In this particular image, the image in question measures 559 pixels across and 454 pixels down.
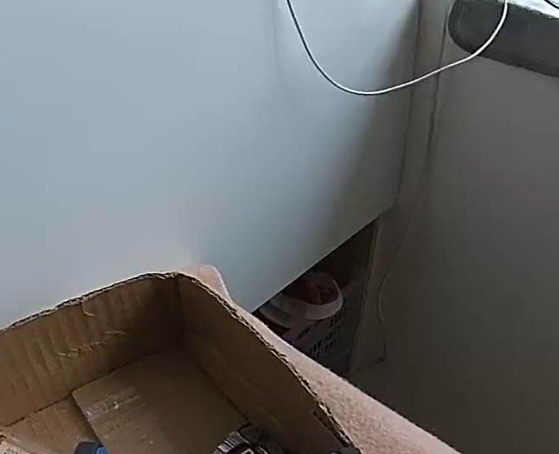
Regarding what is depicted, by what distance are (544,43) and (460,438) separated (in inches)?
25.23

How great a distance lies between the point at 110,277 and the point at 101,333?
0.089m

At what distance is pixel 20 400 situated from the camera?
0.268 m

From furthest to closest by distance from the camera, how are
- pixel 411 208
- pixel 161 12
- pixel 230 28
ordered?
pixel 411 208 → pixel 230 28 → pixel 161 12

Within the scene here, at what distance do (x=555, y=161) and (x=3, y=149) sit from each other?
22.26 inches

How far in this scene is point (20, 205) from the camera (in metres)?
0.293

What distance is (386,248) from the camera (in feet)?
2.619

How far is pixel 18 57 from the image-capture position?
25.7cm

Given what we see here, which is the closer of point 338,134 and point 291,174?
point 291,174

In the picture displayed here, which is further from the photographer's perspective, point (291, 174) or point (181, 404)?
point (291, 174)

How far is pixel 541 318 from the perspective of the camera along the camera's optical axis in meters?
0.646

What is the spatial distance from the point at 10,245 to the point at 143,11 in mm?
172

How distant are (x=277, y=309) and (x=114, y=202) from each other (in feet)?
1.347

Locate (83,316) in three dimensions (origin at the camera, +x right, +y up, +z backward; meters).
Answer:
(-0.111, -0.049, -0.282)

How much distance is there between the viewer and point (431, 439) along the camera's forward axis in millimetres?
281

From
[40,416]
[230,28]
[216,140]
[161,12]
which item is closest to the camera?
[40,416]

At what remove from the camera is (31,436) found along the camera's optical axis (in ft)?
0.858

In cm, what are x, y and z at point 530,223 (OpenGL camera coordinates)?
(31.8, 1.6, -61.6)

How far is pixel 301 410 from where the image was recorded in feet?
0.786

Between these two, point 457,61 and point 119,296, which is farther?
point 457,61

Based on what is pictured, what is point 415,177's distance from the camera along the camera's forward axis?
717 mm

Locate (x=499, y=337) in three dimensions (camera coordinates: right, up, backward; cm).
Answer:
(32.1, -14.6, -70.3)

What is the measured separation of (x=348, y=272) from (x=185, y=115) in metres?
0.487
